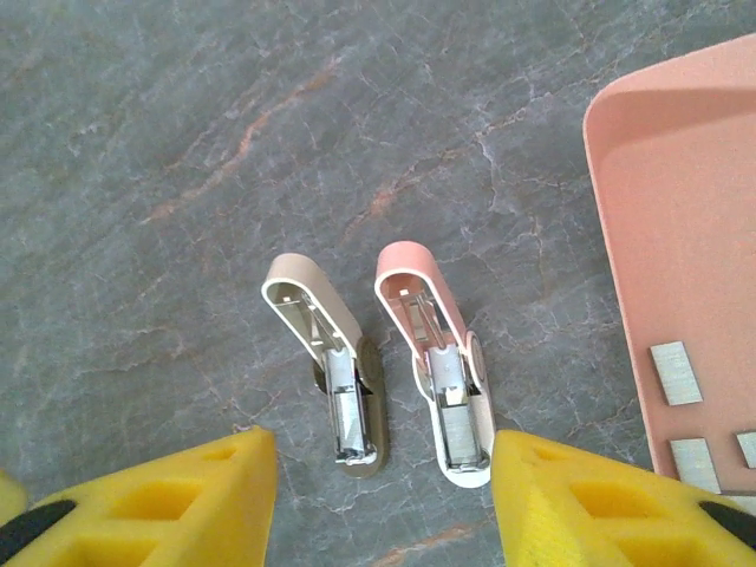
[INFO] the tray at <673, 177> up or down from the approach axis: up
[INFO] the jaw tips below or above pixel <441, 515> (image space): above
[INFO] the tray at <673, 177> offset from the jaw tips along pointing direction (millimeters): 131
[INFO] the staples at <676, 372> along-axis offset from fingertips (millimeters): 78
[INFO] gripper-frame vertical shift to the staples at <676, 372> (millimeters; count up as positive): -39
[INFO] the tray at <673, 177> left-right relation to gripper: right
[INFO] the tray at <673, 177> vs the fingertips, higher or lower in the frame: higher
